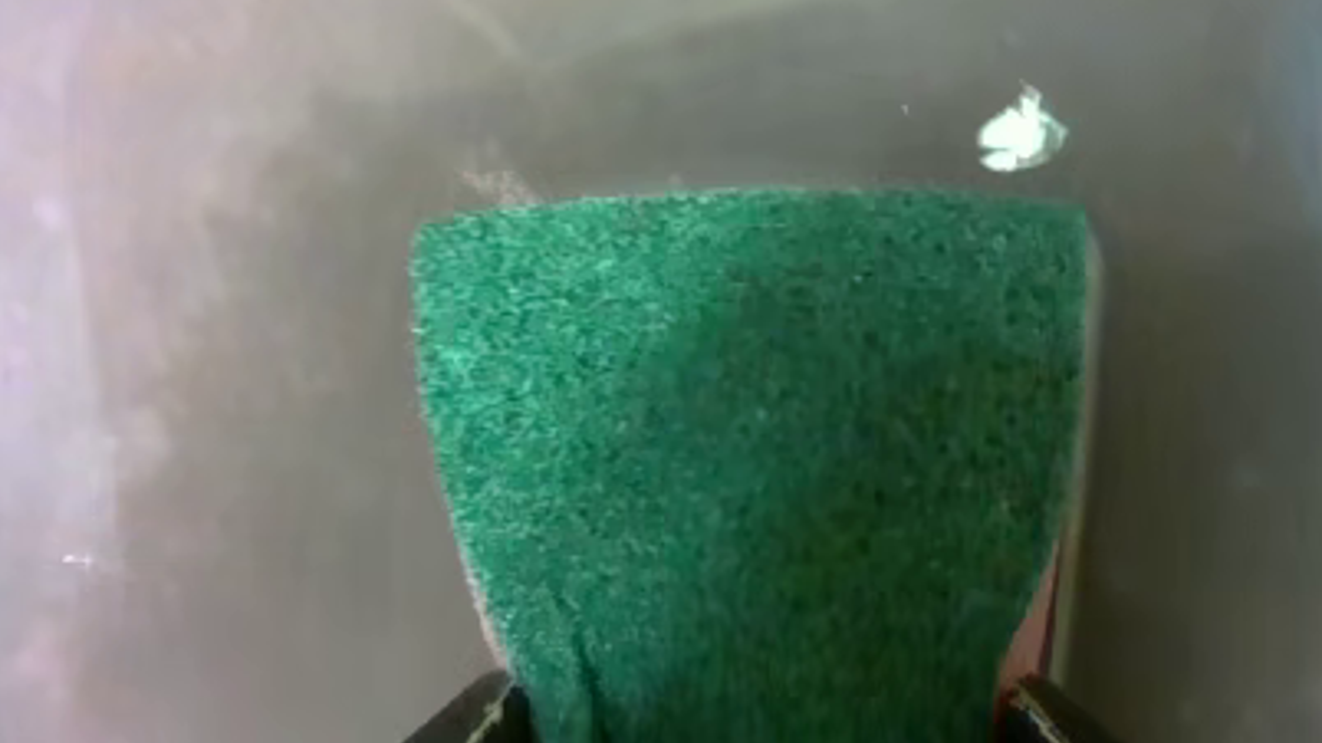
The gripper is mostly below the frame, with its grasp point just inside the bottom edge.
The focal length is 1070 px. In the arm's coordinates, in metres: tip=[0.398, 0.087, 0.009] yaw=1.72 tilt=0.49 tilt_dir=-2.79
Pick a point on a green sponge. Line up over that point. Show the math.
Green sponge: at (751, 379)
Where the gripper would land: (757, 729)
Offset right in the image ≈ 0.001 m
Offset up in the image ≈ 0.030 m
Image right, in the arm's axes = (cos(yaw), sin(yaw)) = (cos(1.72), sin(1.72)) = (-0.149, 0.989)
Image up, in the arm's axes = (-sin(yaw), cos(yaw)) = (-0.989, -0.149)
Move = offset right · image right + offset up · image up = 0.001 · (-0.149, 0.989) + 0.030 · (-0.989, -0.149) = (-0.030, -0.003) m
New position = tip + move = (0.398, 0.087) + (-0.030, -0.003) = (0.368, 0.084) m
Distance to move = √((-0.030)² + (-0.003)²) = 0.030 m
Already lined up (within 0.02 m)? 0.030 ≥ 0.02, so no
